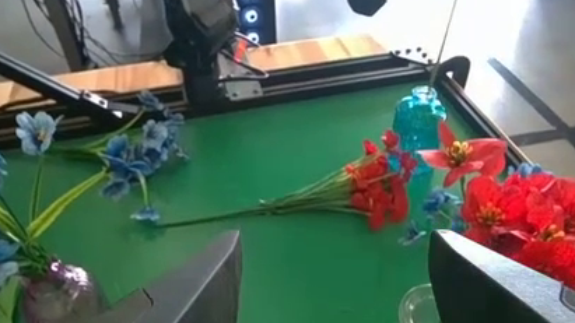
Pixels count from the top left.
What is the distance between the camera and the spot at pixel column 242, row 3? approximately 7.0 feet
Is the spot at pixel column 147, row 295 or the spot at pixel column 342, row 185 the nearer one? the spot at pixel column 147, row 295
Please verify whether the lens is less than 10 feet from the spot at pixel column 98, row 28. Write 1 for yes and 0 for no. 1
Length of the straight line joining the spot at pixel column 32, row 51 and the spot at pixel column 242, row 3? approximately 4.0 feet
